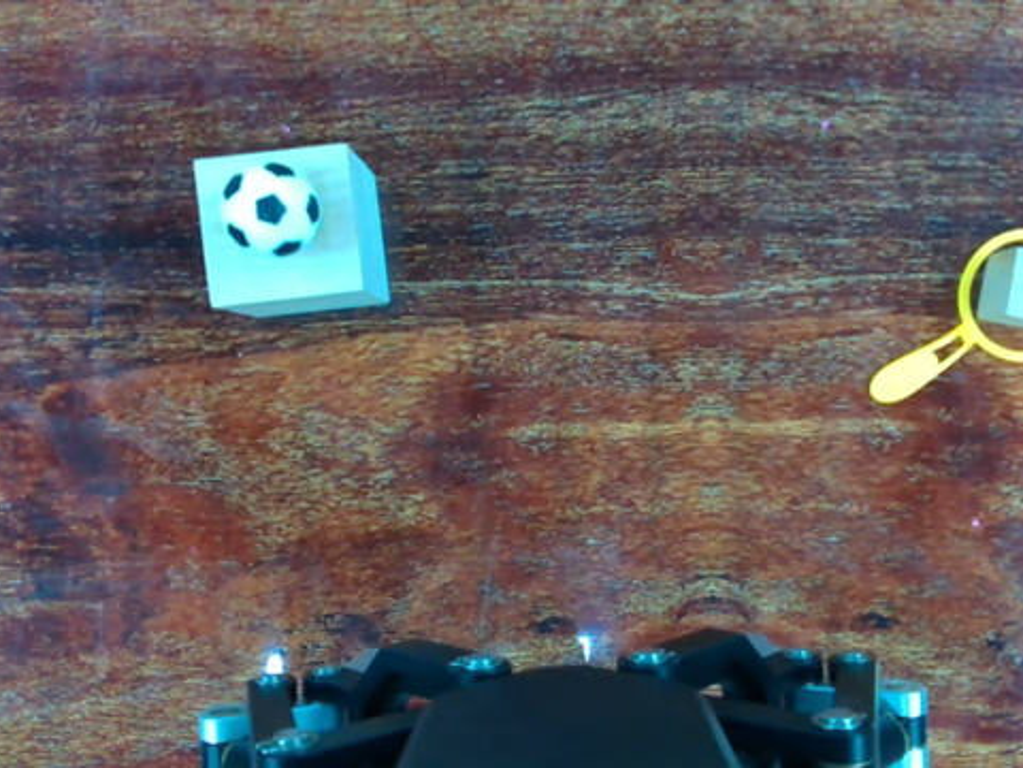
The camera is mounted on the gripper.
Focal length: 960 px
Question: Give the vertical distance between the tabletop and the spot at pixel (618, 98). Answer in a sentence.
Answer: The spot at pixel (618, 98) is 0 millimeters above the tabletop.

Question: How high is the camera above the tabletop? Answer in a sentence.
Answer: The camera is 447 millimeters above the tabletop.

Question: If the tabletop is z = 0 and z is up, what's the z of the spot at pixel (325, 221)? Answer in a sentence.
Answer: Measured up from the tabletop, the spot at pixel (325, 221) is at 63 millimeters.

